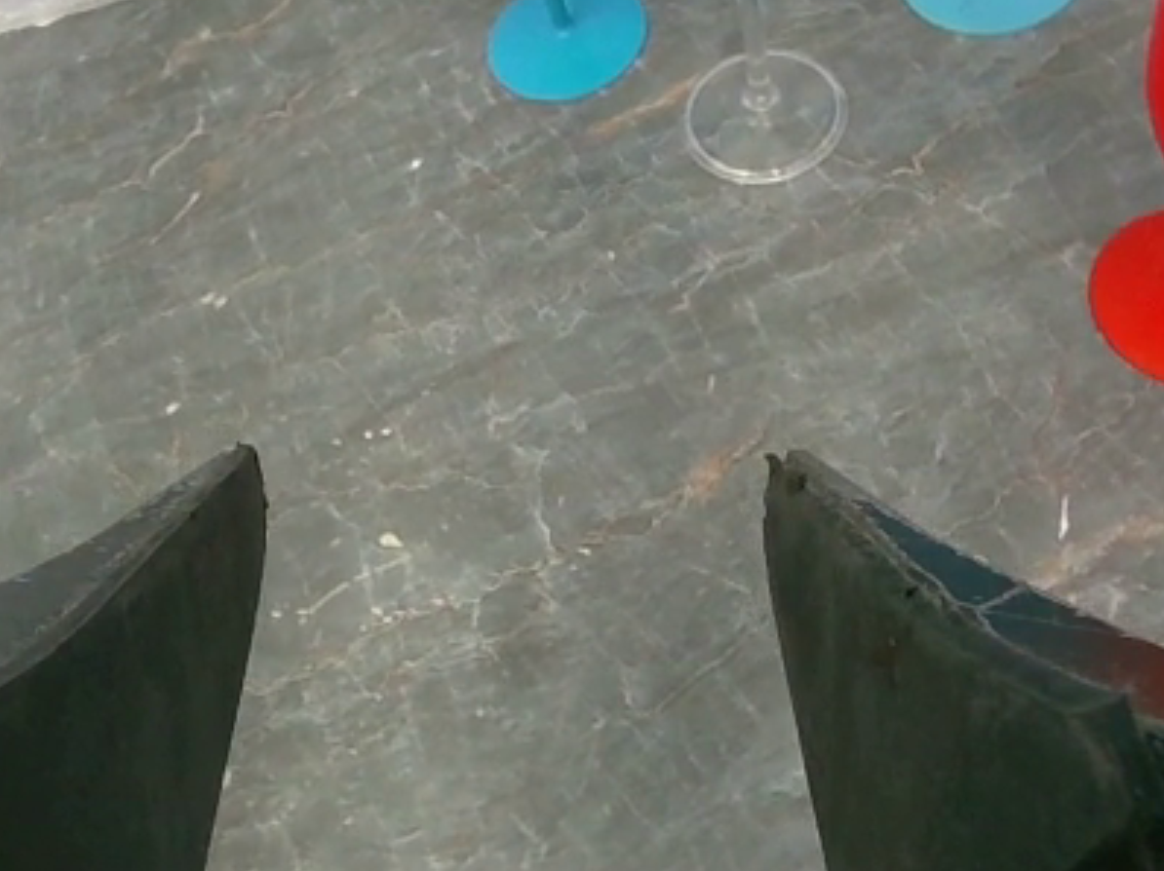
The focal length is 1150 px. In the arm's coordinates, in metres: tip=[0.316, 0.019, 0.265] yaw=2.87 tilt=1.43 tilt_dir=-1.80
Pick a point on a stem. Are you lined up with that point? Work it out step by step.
Stem: at (761, 94)
Where the gripper would land, going straight down: (719, 803)
Error right in the image ~ 0.044 m
Error up in the image ~ 0.276 m
Image right, in the arm's axes = (cos(yaw), sin(yaw)) = (cos(2.87), sin(2.87)) = (-0.963, 0.268)
Image up, in the arm's axes = (-sin(yaw), cos(yaw)) = (-0.268, -0.963)
Move = error right * image right + error up * image up = 0.044 * (-0.963, 0.268) + 0.276 * (-0.268, -0.963) = (-0.116, -0.254) m
Target = tip + move = (0.316, 0.019) + (-0.116, -0.254) = (0.200, -0.235) m
Length of the move = sqrt((-0.116)**2 + (-0.254)**2) = 0.279 m
Lined up (within 0.02 m)? 0.279 >= 0.02, so no
